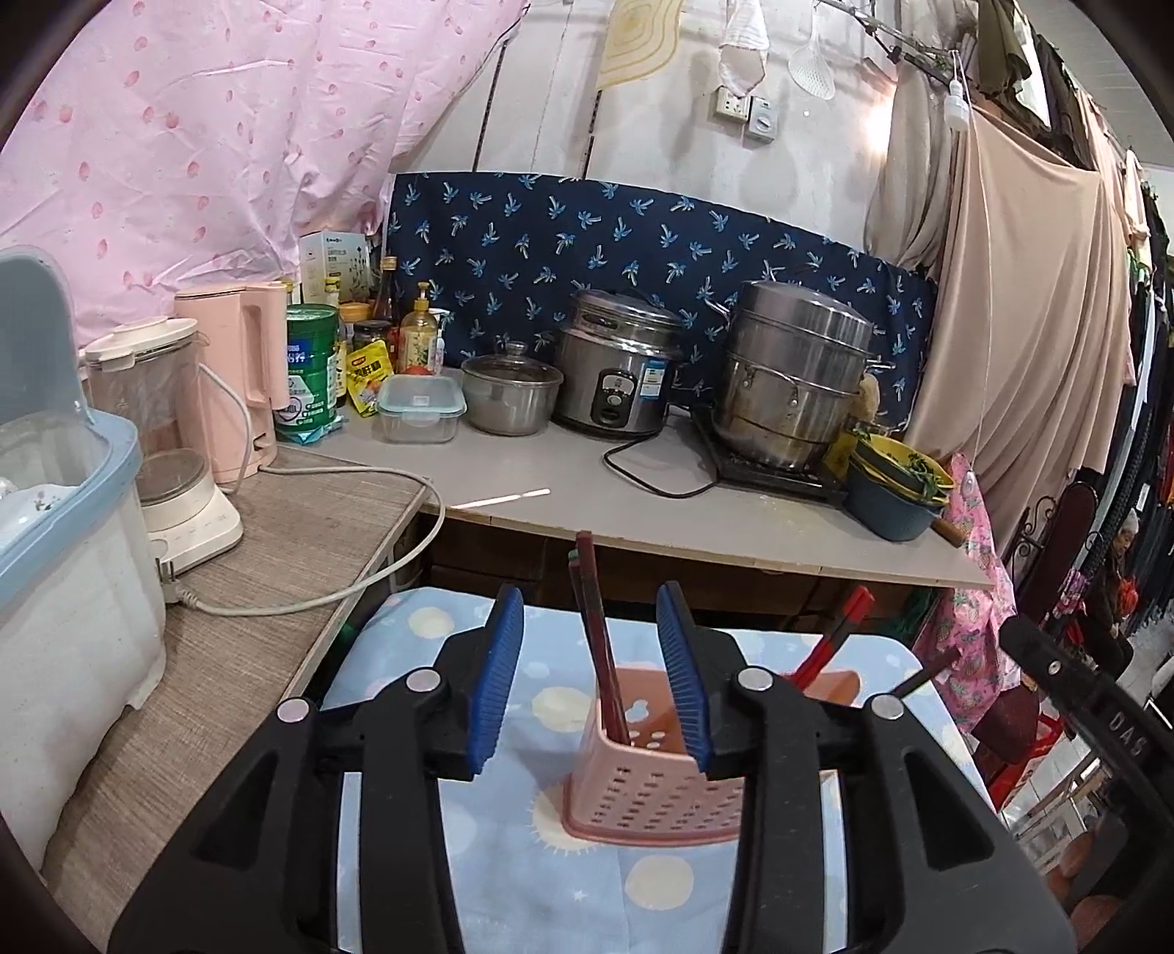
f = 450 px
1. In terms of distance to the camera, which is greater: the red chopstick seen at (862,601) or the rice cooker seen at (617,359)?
the rice cooker
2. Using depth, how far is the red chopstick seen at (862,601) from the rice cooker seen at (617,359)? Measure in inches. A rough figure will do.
25 in
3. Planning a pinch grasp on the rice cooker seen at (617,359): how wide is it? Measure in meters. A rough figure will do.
0.23 m
